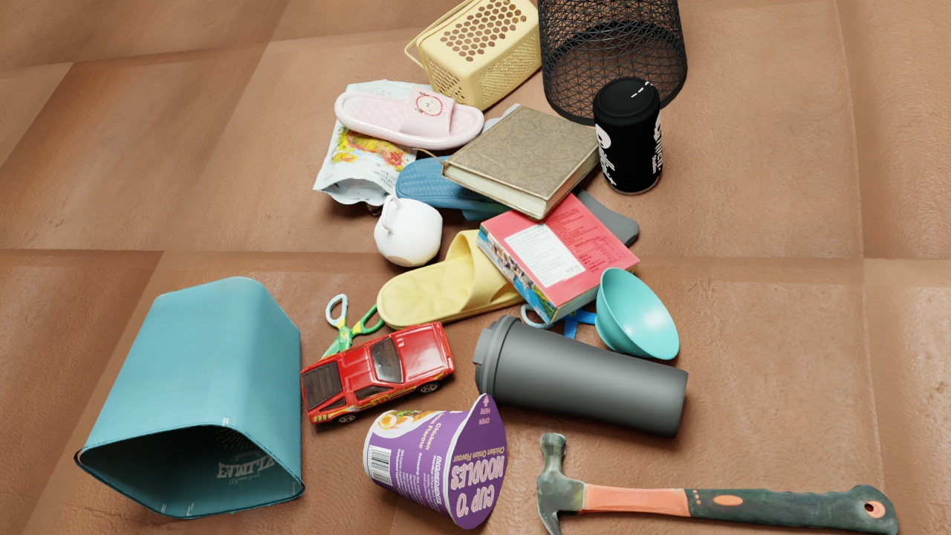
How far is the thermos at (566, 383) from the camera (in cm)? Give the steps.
Edge pixels: (474, 351), (680, 416)
Physical size across the line of sight: about 23.6 cm
Size in pixels = sqrt((680 - 474)^2 + (416 - 351)^2) = 216 px
Focal length: about 680 px
Distance from the camera = focal length * physical size / size in pixels = 680 * 23.6 / 216 = 74.3 cm
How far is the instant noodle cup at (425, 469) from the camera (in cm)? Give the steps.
Edge pixels: (362, 459), (507, 459)
Physical size across the line of sight: about 15.6 cm
Size in pixels = 507 - 362 = 145 px
Distance from the camera = focal length * physical size / size in pixels = 680 * 15.6 / 145 = 73.2 cm
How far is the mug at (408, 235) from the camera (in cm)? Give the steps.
Edge pixels: (408, 198), (408, 267)
Physical size across the line of sight: about 9.2 cm
Size in pixels = 267 - 198 = 69 px
Distance from the camera = focal length * physical size / size in pixels = 680 * 9.2 / 69 = 90.7 cm
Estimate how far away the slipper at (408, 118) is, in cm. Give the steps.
Edge pixels: (338, 97), (478, 134)
Physical size across the line of sight: about 21.5 cm
Size in pixels = sqrt((478 - 338)^2 + (134 - 97)^2) = 145 px
Distance from the camera = focal length * physical size / size in pixels = 680 * 21.5 / 145 = 100.8 cm
